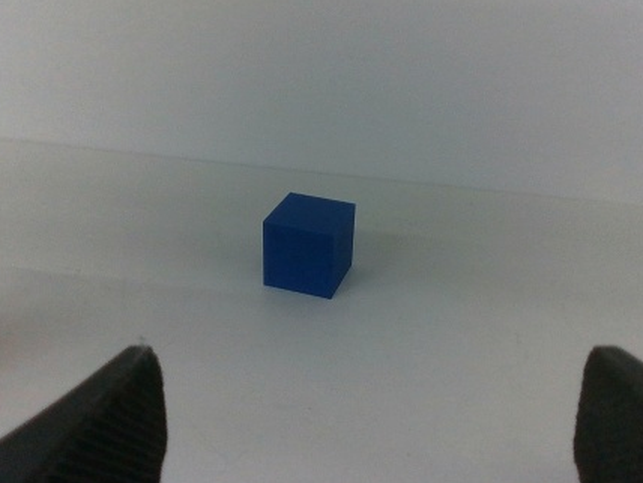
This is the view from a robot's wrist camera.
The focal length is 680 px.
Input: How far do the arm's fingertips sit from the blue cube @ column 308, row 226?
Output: 331 millimetres
